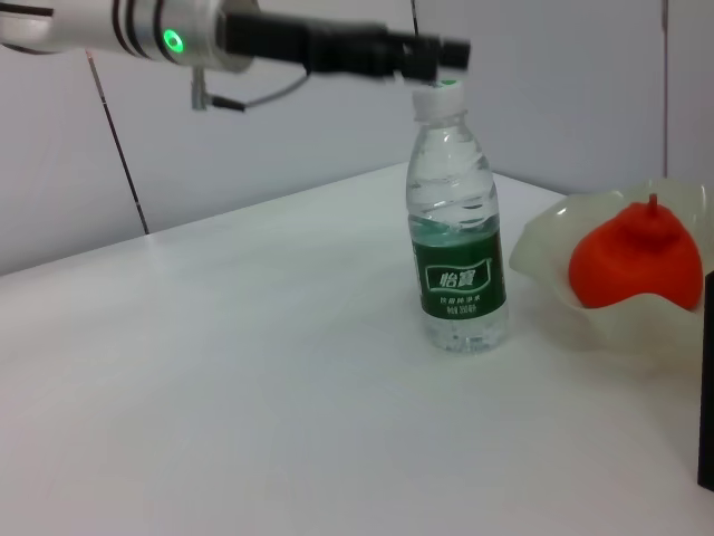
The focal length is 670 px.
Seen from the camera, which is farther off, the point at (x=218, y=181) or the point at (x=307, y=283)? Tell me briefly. It's the point at (x=218, y=181).
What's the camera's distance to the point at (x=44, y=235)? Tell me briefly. 0.829 metres, roughly.
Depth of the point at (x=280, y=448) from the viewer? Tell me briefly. 0.408 metres.
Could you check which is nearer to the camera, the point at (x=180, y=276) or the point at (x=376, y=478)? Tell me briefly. I'd say the point at (x=376, y=478).
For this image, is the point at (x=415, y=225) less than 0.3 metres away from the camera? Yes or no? no
